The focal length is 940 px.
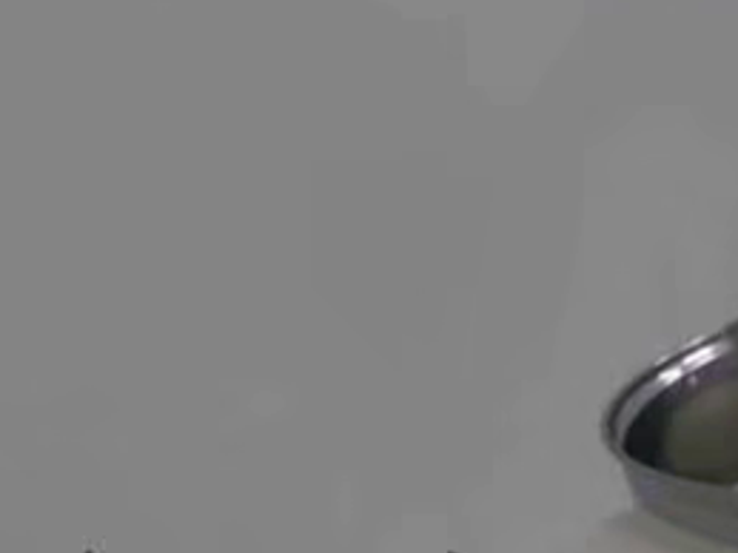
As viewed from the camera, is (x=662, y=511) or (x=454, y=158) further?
(x=454, y=158)

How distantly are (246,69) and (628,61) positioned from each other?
246 millimetres

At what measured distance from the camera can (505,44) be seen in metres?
0.633

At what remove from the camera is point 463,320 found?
64.8 centimetres

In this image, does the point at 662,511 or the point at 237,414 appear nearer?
the point at 662,511

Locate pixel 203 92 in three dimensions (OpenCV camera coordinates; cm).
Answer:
(-10.7, -11.7, 60.3)

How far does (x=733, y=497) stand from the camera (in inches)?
11.64

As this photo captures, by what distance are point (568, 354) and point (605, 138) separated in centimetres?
14.4

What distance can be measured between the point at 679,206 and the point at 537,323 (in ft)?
0.393

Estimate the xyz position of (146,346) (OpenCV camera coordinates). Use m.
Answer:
(-0.149, 0.046, 0.612)

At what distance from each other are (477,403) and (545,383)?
4.8 centimetres

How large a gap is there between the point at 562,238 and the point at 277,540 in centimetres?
28.1

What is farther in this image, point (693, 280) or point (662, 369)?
point (693, 280)

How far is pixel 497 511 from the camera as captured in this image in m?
0.665

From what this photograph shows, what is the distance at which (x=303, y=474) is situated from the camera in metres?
0.640

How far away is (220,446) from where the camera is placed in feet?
2.060

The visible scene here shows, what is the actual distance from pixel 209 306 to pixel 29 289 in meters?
0.119

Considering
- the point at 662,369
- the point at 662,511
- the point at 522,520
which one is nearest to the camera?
the point at 662,511

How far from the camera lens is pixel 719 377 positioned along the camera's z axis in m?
0.466

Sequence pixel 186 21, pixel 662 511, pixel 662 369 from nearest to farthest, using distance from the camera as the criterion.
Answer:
pixel 662 511, pixel 662 369, pixel 186 21

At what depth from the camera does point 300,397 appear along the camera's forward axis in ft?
2.079

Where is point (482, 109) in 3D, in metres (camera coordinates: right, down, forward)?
(0.070, -0.106, 0.635)

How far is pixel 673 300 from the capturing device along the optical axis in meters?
0.671
